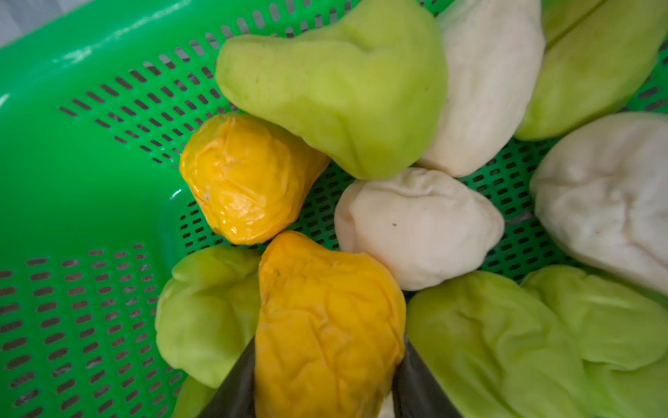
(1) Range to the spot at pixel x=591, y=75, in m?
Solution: From the lens, the spot at pixel x=591, y=75 is about 0.102 meters away.
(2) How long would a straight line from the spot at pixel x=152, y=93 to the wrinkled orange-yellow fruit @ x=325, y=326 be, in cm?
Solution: Straight-line distance, the spot at pixel x=152, y=93 to the wrinkled orange-yellow fruit @ x=325, y=326: 12.4 centimeters.
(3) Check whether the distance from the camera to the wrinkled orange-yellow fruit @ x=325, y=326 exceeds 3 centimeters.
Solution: Yes
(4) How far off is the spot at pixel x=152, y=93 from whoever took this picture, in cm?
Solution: Seen from the camera, the spot at pixel x=152, y=93 lies at a depth of 11.1 centimeters.
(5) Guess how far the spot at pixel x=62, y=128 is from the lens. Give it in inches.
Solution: The spot at pixel x=62, y=128 has a depth from the camera of 4.1 inches.
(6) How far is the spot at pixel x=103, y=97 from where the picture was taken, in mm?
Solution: The camera is separated from the spot at pixel x=103, y=97 by 102 millimeters.
